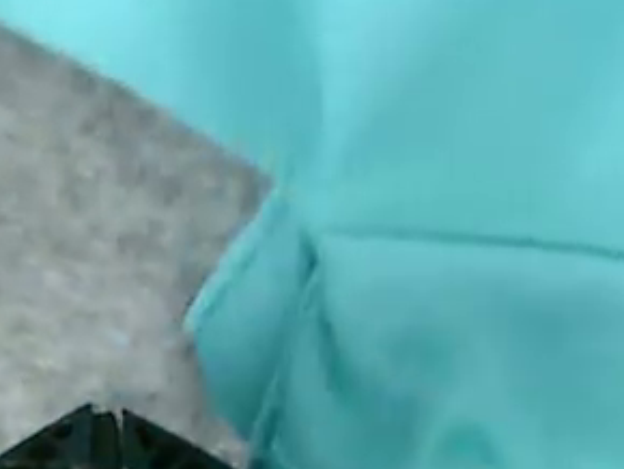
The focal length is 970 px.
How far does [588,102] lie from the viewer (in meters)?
0.105

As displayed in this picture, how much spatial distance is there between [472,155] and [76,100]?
0.143 feet

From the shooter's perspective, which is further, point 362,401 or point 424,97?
point 362,401

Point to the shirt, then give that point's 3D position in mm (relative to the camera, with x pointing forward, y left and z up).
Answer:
(265, 287), at (120, 6, -6)

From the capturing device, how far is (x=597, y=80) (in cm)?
10.4

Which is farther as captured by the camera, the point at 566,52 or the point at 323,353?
the point at 323,353

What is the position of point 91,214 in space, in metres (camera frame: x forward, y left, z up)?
(0.117, 0.027, 0.003)

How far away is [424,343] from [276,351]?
0.061 ft

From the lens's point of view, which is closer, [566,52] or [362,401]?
[566,52]

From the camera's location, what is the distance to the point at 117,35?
0.101m

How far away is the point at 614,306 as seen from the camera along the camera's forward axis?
0.118 meters

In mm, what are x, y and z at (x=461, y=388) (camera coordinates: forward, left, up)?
(125, -19, -19)

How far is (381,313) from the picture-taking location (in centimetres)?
12.0

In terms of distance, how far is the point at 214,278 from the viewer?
122mm

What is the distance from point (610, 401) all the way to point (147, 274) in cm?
5.9

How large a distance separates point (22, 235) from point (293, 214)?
34 millimetres

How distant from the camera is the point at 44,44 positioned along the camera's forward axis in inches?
4.06

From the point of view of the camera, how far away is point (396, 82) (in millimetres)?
104
